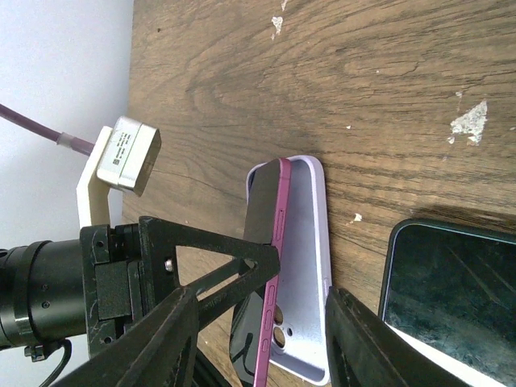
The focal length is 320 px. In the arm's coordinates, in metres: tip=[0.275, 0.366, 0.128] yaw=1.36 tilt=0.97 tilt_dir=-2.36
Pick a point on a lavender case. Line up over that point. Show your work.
Lavender case: pixel (305, 274)
Going straight down, the gripper lands at: (414, 265)
Error right in the picture: about -0.076 m
Error up in the picture: about -0.018 m
Picture right, in the arm's axes = (cos(yaw), sin(yaw)) = (cos(1.36), sin(1.36)) = (0.209, 0.978)
Picture up, in the arm's axes = (-sin(yaw), cos(yaw)) = (-0.978, 0.209)
Move = error right * picture right + error up * picture up = -0.076 * (0.209, 0.978) + (-0.018) * (-0.978, 0.209) = (0.002, -0.078) m
Goal = tip + move = (0.275, 0.366) + (0.002, -0.078) = (0.277, 0.288) m
Distance to move = sqrt(0.002^2 + (-0.078)^2) = 0.078 m
Lined up before moving (within 0.02 m)? 0.078 >= 0.02, so no
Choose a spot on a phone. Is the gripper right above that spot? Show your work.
Phone: pixel (253, 314)
Going straight down, the gripper lands at: (414, 265)
Error right in the picture: about -0.081 m
Error up in the picture: about -0.038 m
Picture right, in the arm's axes = (cos(yaw), sin(yaw)) = (cos(1.36), sin(1.36)) = (0.209, 0.978)
Picture up, in the arm's axes = (-sin(yaw), cos(yaw)) = (-0.978, 0.209)
Move = error right * picture right + error up * picture up = -0.081 * (0.209, 0.978) + (-0.038) * (-0.978, 0.209) = (0.020, -0.087) m
Goal = tip + move = (0.275, 0.366) + (0.020, -0.087) = (0.295, 0.279) m
Distance to move = sqrt(0.020^2 + (-0.087)^2) = 0.089 m
Lined up (within 0.02 m)? 0.089 >= 0.02, so no
